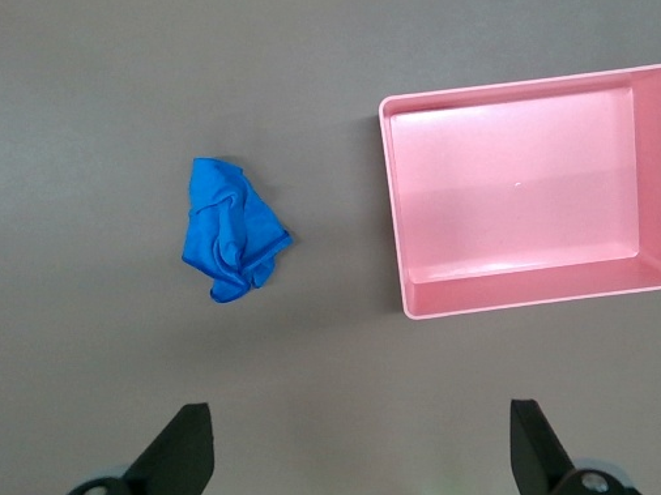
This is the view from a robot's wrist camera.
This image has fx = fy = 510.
Before I do anything, I need to know how wide the cloth at (237, 237) is. (in mm) 111 mm
